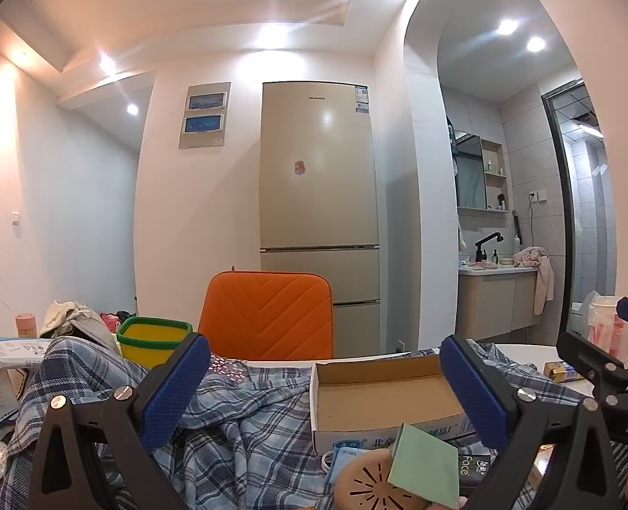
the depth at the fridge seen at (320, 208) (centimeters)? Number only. 116.4
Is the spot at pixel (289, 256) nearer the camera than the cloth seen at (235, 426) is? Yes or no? No
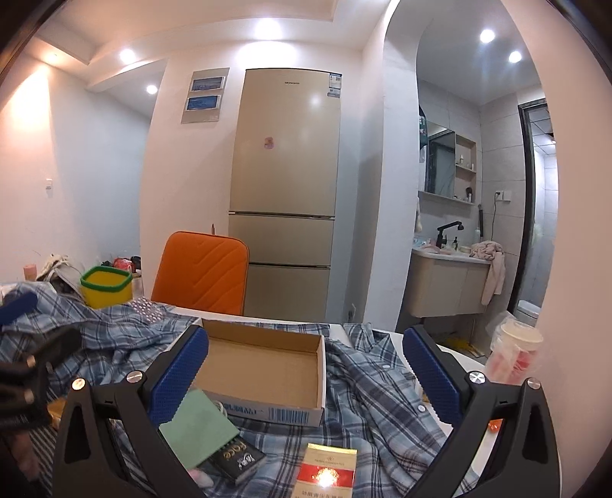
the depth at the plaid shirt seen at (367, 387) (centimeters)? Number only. 29.2
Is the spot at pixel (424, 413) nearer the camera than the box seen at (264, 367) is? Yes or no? Yes
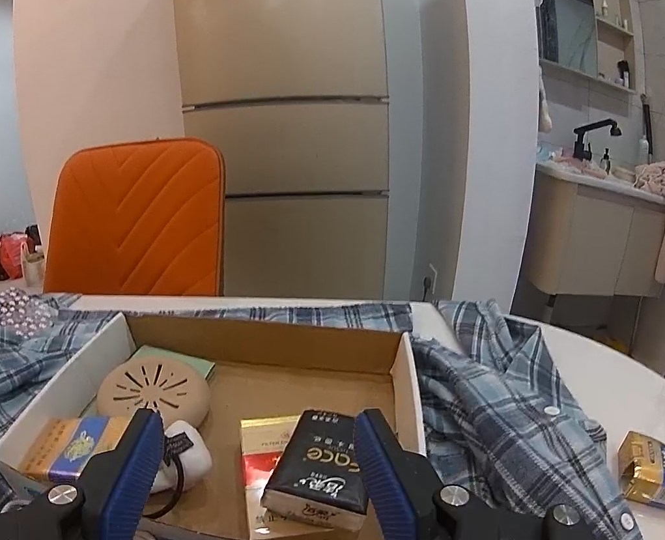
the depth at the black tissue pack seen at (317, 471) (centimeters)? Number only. 17.3
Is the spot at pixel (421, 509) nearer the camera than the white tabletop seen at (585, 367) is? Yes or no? Yes
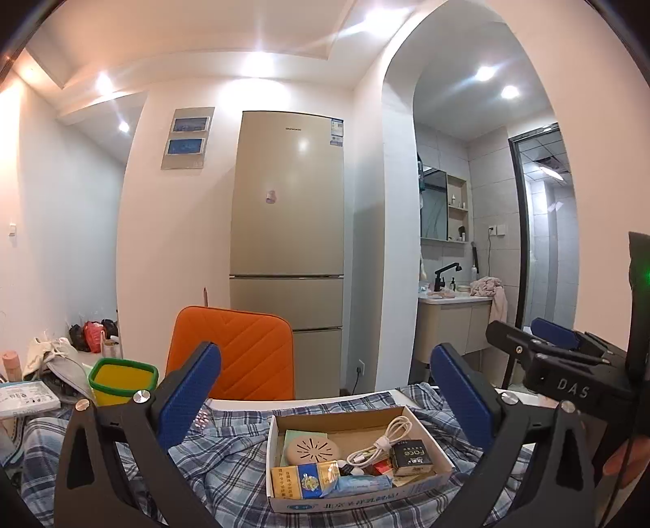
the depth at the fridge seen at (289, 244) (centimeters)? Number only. 109.7
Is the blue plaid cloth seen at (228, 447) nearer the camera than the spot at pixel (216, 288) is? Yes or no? Yes
